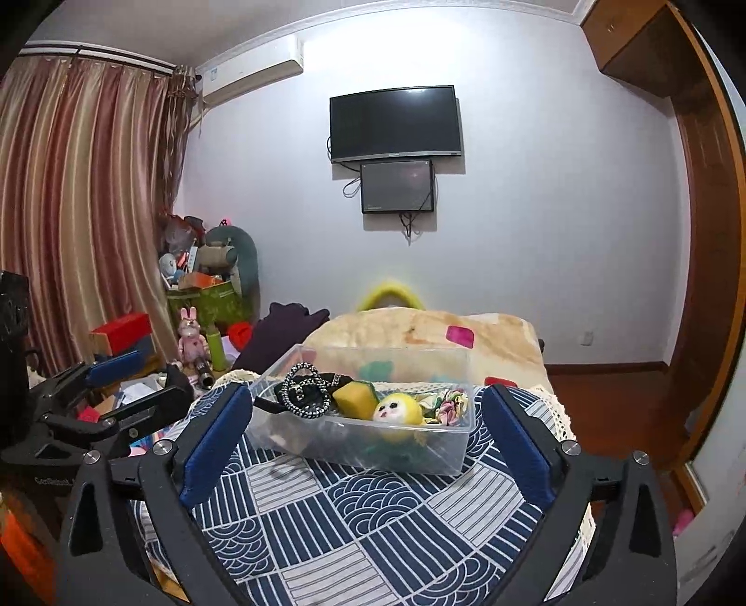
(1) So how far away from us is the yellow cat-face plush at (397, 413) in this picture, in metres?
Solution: Maybe 0.22 m.
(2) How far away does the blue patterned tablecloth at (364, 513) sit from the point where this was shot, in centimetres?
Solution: Roughly 18 cm from the viewpoint.
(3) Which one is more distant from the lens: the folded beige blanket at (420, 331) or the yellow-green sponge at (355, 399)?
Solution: The folded beige blanket, I'd say.
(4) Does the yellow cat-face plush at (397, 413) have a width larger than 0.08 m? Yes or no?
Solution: No
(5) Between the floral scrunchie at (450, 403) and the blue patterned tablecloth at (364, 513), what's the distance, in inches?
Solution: About 4 in, straight-line.
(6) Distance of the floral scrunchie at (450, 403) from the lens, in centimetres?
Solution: 21 cm from the camera.
